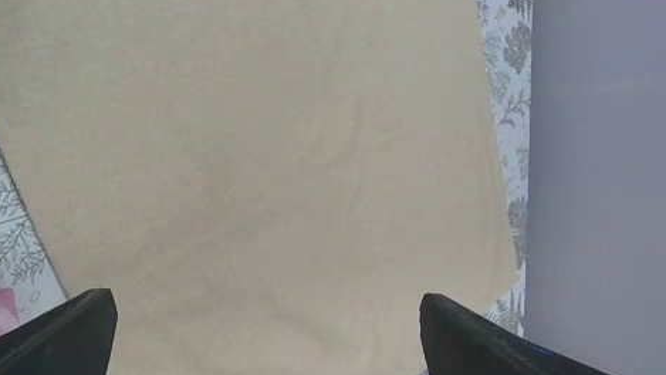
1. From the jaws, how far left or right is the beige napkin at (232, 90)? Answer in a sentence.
It comes to 2.7 cm to the left.
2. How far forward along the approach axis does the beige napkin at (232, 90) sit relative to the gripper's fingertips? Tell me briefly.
25.0 cm ahead.
